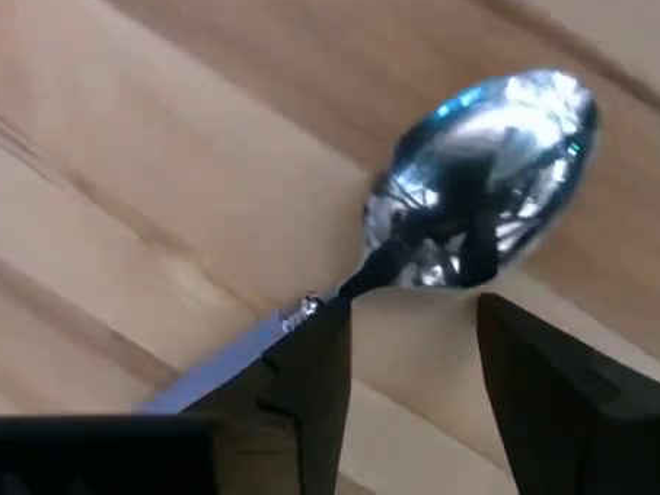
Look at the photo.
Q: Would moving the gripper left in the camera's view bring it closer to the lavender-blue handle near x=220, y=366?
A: Yes.
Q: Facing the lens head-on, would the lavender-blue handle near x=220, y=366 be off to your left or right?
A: Right.
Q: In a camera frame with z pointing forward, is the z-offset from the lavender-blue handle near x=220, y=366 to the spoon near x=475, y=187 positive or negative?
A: Negative.
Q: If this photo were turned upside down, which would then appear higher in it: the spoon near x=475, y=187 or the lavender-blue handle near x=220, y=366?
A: The lavender-blue handle.
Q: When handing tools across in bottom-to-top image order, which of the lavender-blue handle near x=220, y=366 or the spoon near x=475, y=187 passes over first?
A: The lavender-blue handle.
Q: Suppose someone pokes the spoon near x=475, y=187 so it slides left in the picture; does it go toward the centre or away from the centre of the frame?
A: Toward the centre.
